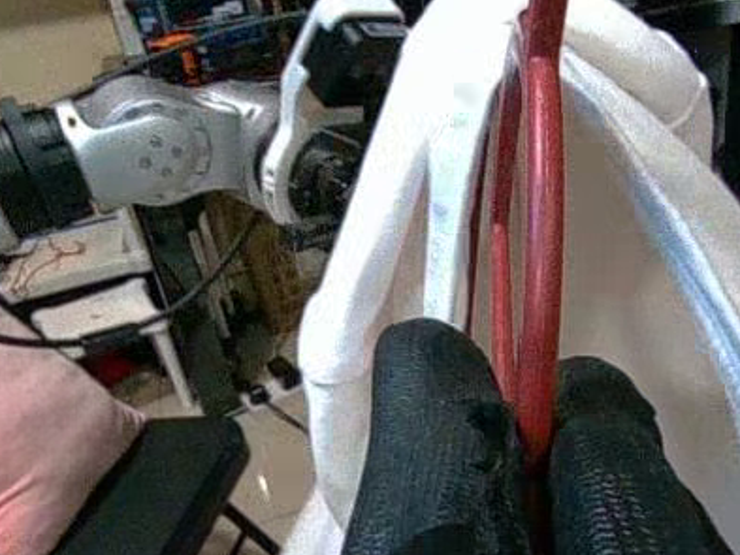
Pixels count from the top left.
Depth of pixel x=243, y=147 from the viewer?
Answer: About 40.3 centimeters.
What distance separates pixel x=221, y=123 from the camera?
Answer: About 39.6 centimeters.
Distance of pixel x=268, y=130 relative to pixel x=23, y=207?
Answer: About 12.1 centimeters.
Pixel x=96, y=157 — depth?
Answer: About 38.1 centimeters.
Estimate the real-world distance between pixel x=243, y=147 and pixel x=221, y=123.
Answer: About 1.6 centimeters.
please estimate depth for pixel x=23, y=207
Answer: About 38.0 centimeters.
